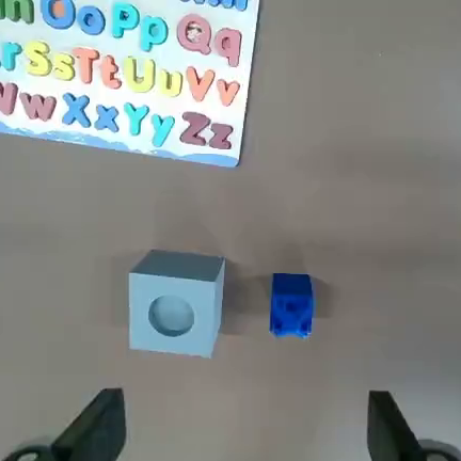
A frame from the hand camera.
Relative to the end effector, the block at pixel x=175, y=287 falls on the left.
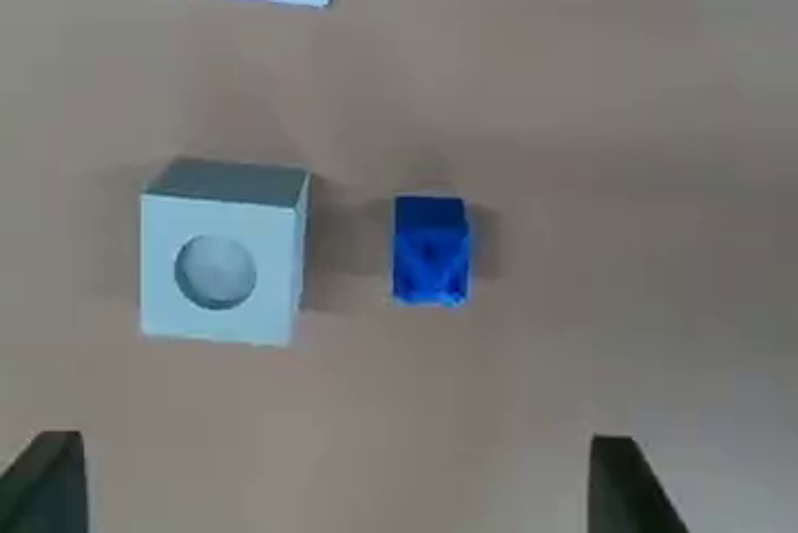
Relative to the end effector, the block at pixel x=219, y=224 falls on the left.
